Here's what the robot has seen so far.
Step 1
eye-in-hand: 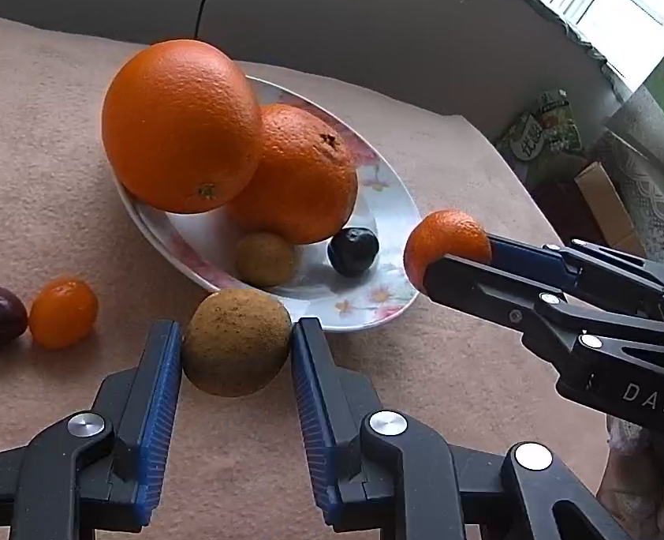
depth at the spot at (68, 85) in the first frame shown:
24 centimeters
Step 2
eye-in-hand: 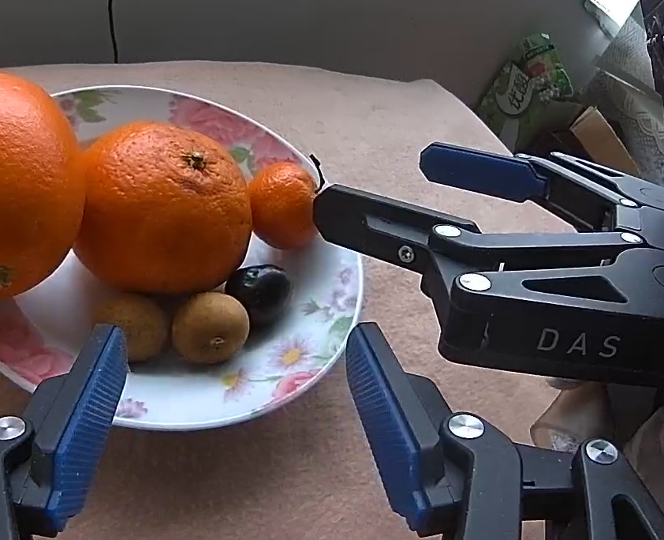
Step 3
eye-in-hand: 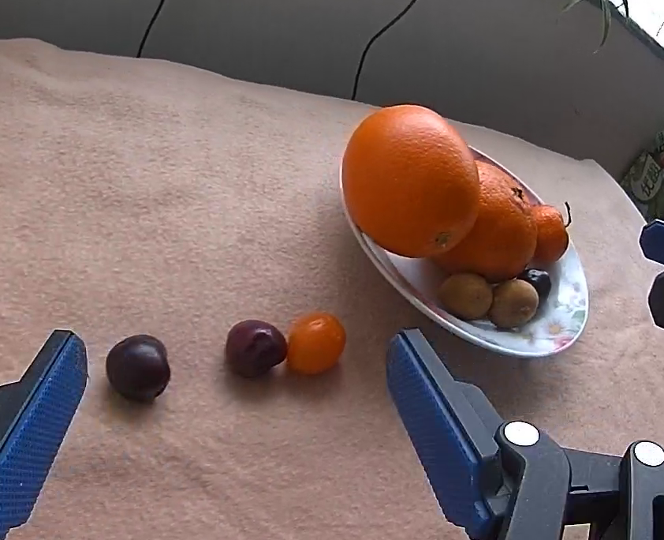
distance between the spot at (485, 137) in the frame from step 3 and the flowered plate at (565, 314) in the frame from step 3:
24 centimeters
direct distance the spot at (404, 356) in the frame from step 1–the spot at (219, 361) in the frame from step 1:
16 centimeters
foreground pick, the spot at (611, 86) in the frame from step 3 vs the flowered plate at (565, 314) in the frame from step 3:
the flowered plate at (565, 314) in the frame from step 3
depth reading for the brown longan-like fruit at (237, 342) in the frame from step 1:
11 centimeters
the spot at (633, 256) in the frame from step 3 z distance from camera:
44 centimeters
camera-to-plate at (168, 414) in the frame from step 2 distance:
14 centimeters
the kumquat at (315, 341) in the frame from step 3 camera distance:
20 centimeters
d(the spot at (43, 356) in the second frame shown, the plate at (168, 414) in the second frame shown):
5 centimeters
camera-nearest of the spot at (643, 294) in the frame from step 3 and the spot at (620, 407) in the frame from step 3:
the spot at (620, 407) in the frame from step 3
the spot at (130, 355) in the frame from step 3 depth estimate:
16 centimeters
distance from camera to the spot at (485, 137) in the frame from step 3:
45 centimeters
